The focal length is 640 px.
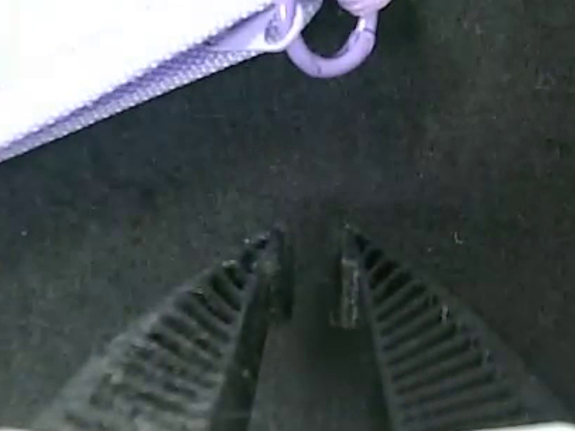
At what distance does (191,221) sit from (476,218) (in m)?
0.065

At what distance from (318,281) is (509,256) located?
44 mm

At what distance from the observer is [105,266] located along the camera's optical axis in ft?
0.495

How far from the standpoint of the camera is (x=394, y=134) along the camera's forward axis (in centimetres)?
14.5

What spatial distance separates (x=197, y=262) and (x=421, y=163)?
2.20 inches

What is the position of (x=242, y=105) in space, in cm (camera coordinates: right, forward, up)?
(-1.0, 14.8, 2.5)

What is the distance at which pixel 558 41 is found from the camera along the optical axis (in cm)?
14.1

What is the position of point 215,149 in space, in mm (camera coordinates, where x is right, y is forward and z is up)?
(-16, 148, 15)

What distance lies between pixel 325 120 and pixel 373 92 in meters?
0.013

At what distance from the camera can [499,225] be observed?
0.468ft

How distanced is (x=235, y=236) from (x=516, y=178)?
66 mm

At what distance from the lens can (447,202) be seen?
142 millimetres

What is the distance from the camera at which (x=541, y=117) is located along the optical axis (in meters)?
0.142

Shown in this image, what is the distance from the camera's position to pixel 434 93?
0.144 m

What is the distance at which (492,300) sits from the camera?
0.143 m

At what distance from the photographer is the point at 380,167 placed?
0.472ft

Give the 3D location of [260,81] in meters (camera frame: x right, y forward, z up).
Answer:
(-0.006, 0.147, 0.031)
